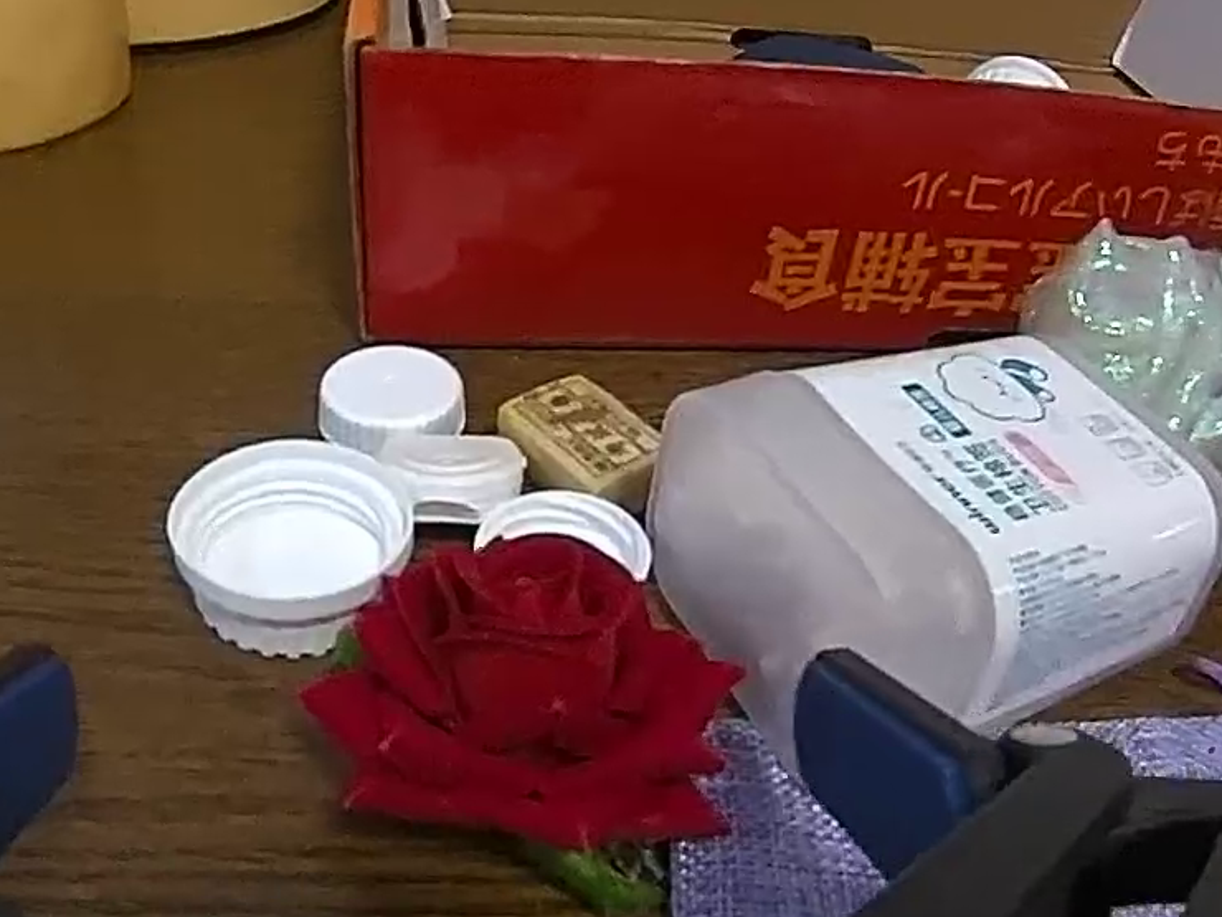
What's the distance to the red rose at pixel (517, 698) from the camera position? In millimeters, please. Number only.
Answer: 154
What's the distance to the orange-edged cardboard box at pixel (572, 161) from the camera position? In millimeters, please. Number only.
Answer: 245
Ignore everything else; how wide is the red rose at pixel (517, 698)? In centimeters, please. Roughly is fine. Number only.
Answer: 5
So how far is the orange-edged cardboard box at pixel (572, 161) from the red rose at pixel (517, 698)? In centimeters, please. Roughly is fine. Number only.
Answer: 13
